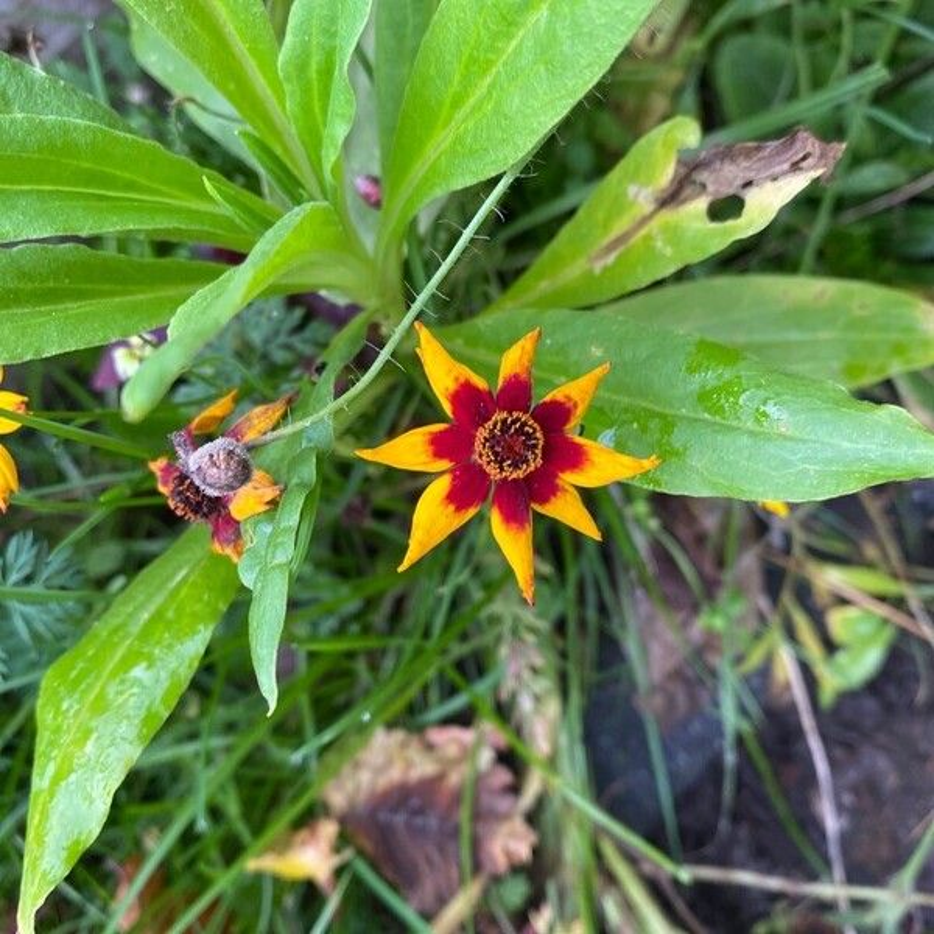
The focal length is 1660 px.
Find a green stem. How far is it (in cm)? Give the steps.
Pixel: (403, 321)
Edges: (257, 445), (519, 165)
Apparent size = √((519 − 257)² + (445 − 165)²) = 383 px
True size ≈ 7.0 cm
Depth = focal length × true size ÷ apparent size = 1660 × 7.0 ÷ 383 = 30.3 cm
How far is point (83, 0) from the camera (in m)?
0.484
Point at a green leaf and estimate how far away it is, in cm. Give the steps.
Pixel: (290, 516)
Edges: (271, 712), (355, 319)
Apparent size = √((355 − 271)² + (712 − 319)²) = 402 px
True size ≈ 7.8 cm
Depth = focal length × true size ÷ apparent size = 1660 × 7.8 ÷ 402 = 32.2 cm
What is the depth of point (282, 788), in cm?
48.0
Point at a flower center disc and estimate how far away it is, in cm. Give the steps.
Pixel: (509, 445)
Edges: (478, 463), (540, 428)
Apparent size = √((540 − 478)² + (463 − 428)²) = 71 px
True size ≈ 1.4 cm
Depth = focal length × true size ÷ apparent size = 1660 × 1.4 ÷ 71 = 32.7 cm
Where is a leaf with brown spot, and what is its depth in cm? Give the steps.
Pixel: (667, 214)
Edges: (492, 307), (841, 145)
Apparent size = √((841 − 492)² + (307 − 145)²) = 385 px
True size ≈ 8.7 cm
Depth = focal length × true size ÷ apparent size = 1660 × 8.7 ÷ 385 = 37.5 cm
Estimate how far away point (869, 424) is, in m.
0.312
